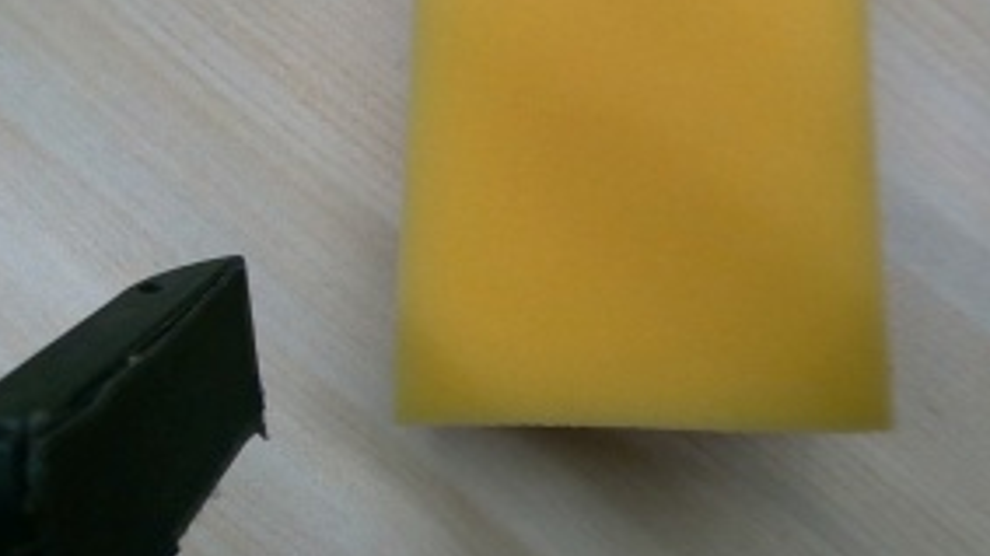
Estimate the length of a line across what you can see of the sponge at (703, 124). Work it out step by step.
Physical size ≈ 6.5 cm
Opposite edges: (411, 124), (869, 124)
Size in pixels = 869 - 411 = 458 px
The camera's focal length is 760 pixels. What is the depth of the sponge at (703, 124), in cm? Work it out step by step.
Depth = focal length · physical size / size in pixels = 760 · 6.5 / 458 = 10.8 cm
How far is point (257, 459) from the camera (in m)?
0.130
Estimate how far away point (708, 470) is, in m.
0.130
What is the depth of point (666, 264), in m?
0.102
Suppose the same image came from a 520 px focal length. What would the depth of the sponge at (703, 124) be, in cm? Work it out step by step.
Depth = focal length · physical size / size in pixels = 520 · 6.5 / 458 = 7.4 cm
